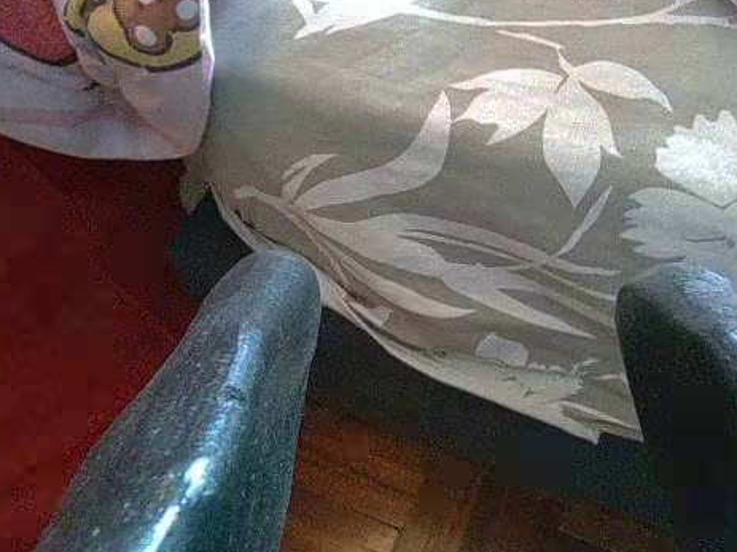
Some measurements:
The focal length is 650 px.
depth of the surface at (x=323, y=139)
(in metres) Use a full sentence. The distance from the camera to the surface at (x=323, y=139) is 0.313 metres.
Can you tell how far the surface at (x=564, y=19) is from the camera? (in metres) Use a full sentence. Along the camera's viewing axis, the surface at (x=564, y=19) is 0.269 metres out.
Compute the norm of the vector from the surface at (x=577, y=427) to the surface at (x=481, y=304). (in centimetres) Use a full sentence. The actual distance between the surface at (x=577, y=427) and the surface at (x=481, y=304) is close to 11.9 centimetres.
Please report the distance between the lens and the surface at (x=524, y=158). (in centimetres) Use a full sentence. The depth of the surface at (x=524, y=158) is 27.1 centimetres.
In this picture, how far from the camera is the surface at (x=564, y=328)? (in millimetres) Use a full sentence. Looking through the camera, the surface at (x=564, y=328) is about 337 millimetres away.
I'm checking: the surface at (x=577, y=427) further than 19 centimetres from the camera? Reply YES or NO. YES
